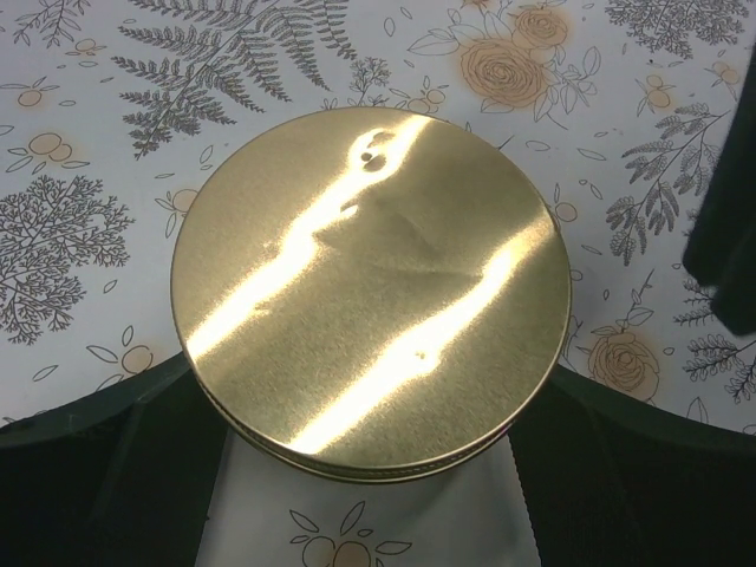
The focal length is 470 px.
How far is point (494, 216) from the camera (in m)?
0.097
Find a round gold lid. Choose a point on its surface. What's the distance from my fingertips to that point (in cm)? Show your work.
Where the fingertips would meet: at (364, 344), depth ~ 14.9 cm
Round gold lid: at (371, 274), depth ~ 9.0 cm
Forward = object depth - fingertip depth = 9.0 - 14.9 = -5.9 cm
Right of the fingertips ~ 0.2 cm
Down from the fingertips ~ -2.1 cm
Total distance = sqrt(forward**2 + right**2 + down**2) = sqrt((-5.9)**2 + 0.2**2 + (-2.1)**2) = 6.3 cm
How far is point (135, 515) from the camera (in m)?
0.084
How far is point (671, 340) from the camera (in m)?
0.172
